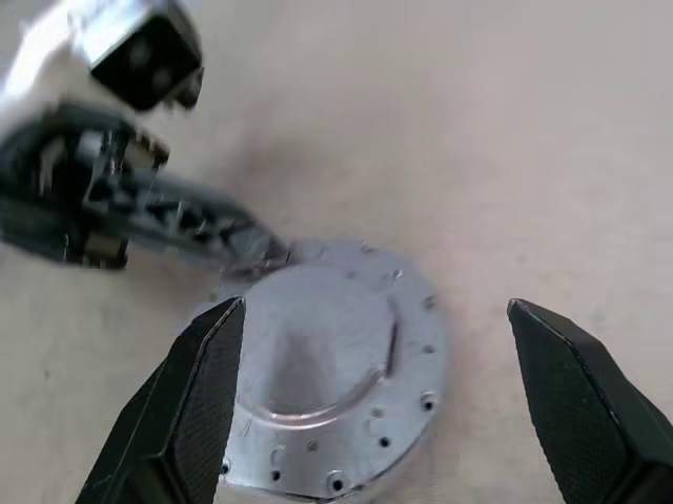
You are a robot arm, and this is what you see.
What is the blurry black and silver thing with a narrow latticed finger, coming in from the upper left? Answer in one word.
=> Gripper
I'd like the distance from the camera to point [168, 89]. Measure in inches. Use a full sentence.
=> The z-distance from the camera to point [168, 89] is 6.5 in.
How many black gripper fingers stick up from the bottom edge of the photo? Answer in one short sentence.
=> There are two black gripper fingers.
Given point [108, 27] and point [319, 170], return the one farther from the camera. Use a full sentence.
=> Comparing point [108, 27] with point [319, 170], the object at greater depth is point [319, 170].
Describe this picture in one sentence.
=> A round grey metal part with holes around its rim lies on a pale surface, with two black gripper fingers in the foreground and a blurry robotic gripper reaching in from the upper left to its edge.
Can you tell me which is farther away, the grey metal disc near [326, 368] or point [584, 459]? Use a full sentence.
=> Of the grey metal disc near [326, 368] and point [584, 459], the one farther from the camera is the grey metal disc near [326, 368].
